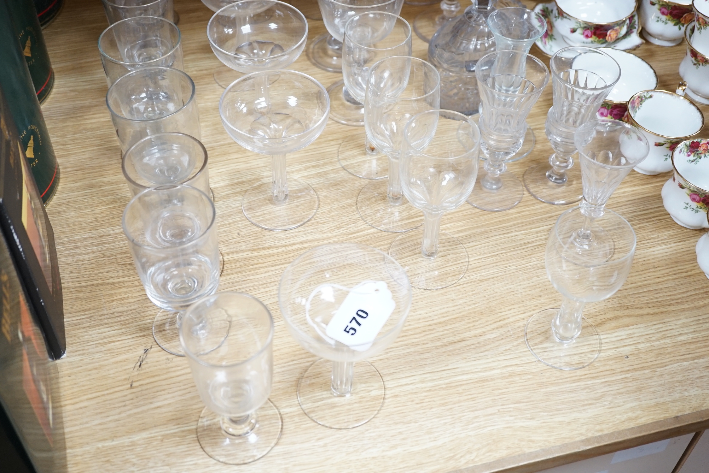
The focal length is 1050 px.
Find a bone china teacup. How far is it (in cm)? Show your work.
Position in the image: (662, 125)
Edge pixels: (658, 173), (665, 90)
Size in the image = √((665 - 658)² + (173 - 90)²) = 83 px
Actual size ≈ 7.8 cm
Depth = focal length · actual size / size in the image = 1050 · 7.8 / 83 = 98.7 cm
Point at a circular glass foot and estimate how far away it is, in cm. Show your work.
Position in the image: (340, 405)
Edge pixels: (298, 394), (383, 396)
Size in the image = √((383 - 298)² + (396 - 394)²) = 85 px
Actual size ≈ 6.6 cm
Depth = focal length · actual size / size in the image = 1050 · 6.6 / 85 = 81.5 cm
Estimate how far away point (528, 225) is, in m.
0.94
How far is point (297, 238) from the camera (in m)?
0.92
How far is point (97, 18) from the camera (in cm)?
113.7
